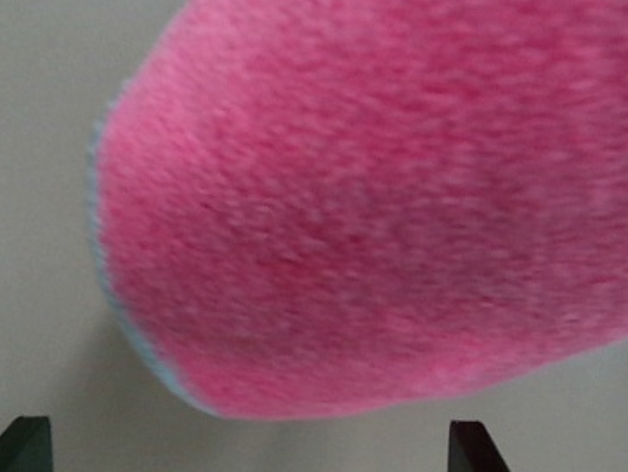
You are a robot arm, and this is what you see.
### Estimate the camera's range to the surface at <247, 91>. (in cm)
~11.9 cm

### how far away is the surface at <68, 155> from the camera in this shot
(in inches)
~11.9 in

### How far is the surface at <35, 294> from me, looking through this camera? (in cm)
~28.0 cm

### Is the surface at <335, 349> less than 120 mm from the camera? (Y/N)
N

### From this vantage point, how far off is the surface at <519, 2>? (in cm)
~9.3 cm

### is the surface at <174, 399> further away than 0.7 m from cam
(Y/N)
N

